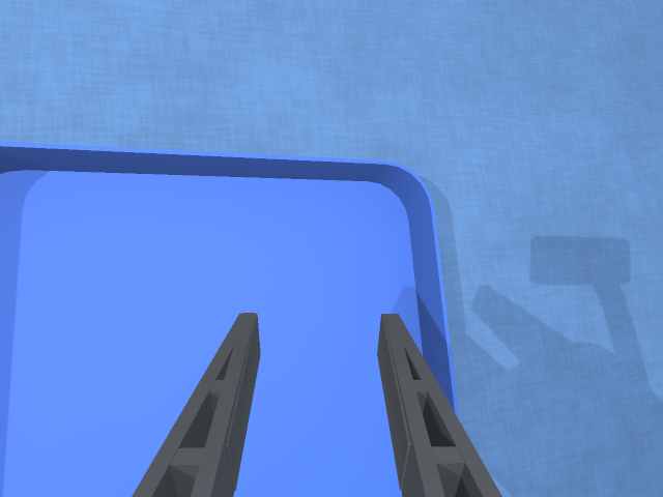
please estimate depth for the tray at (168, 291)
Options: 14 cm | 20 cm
20 cm
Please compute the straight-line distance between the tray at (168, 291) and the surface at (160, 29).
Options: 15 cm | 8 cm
15 cm
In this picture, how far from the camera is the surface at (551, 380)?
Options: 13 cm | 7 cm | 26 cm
26 cm
